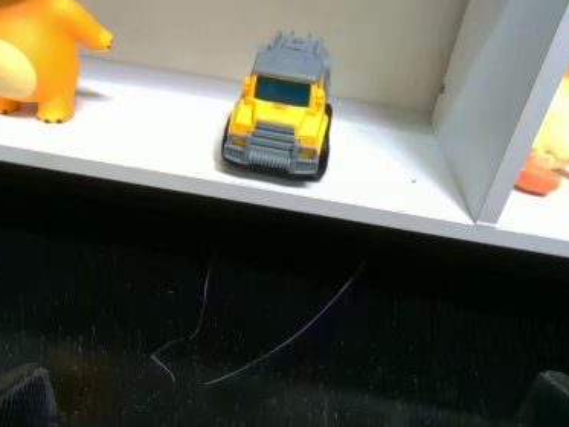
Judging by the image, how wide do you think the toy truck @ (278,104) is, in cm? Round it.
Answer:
Around 5 cm across.
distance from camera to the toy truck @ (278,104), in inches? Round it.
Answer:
Somewhere near 11 in.
